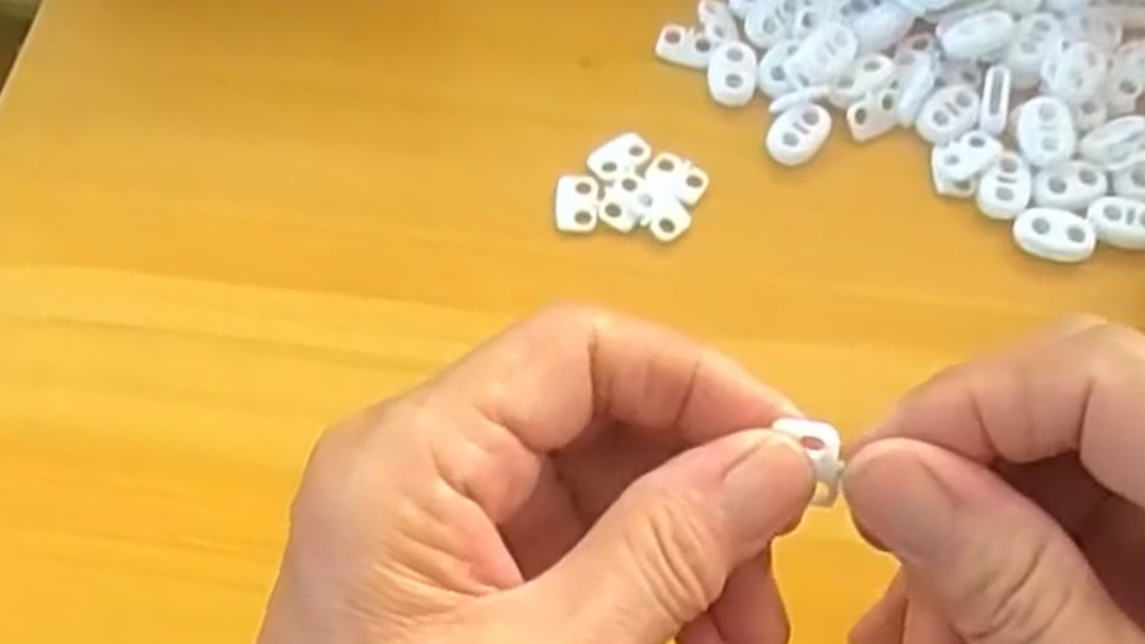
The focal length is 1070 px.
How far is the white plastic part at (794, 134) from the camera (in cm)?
32.7
